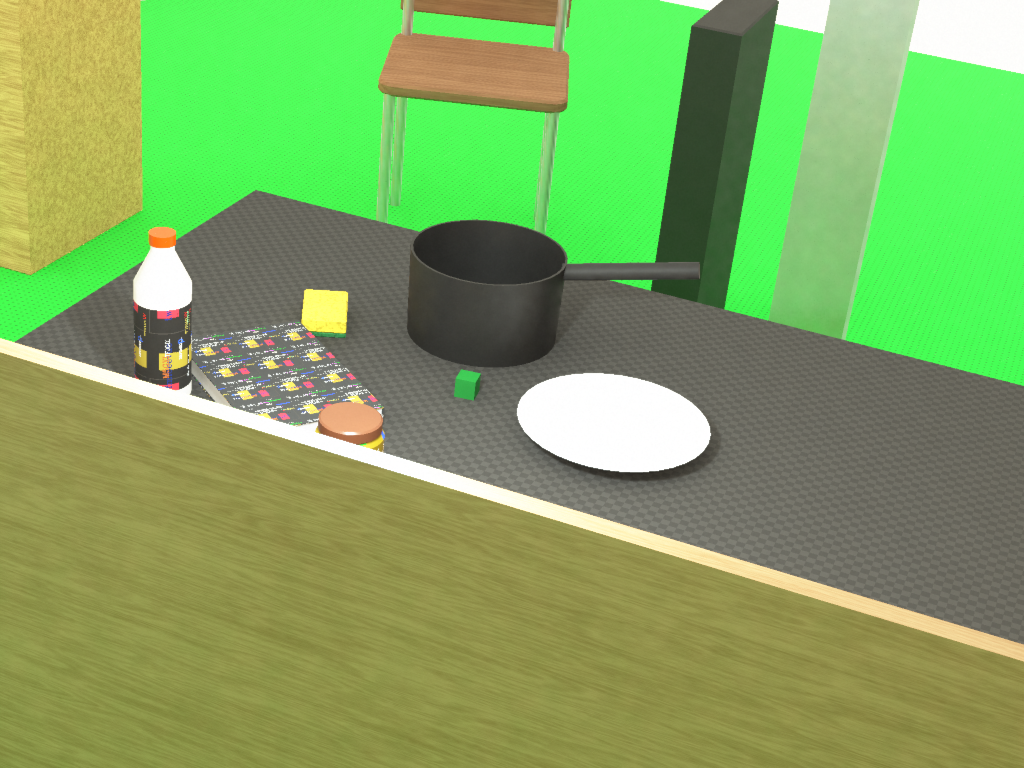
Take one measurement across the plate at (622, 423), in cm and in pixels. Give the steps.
Physical span ≈ 22.5 cm
Edges: (518, 410), (709, 434)
Span in pixels = sqrt((709 - 518)^2 + (434 - 410)^2) = 193 px
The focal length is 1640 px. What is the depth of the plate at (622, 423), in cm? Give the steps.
Distance = focal length * physical span / span in pixels = 1640 * 22.5 / 193 = 191.2 cm
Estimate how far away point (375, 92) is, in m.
5.08
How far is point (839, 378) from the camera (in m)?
2.12
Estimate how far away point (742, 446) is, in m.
1.94
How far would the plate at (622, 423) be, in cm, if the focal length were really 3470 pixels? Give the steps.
Distance = focal length * physical span / span in pixels = 3470 * 22.5 / 193 = 404.5 cm
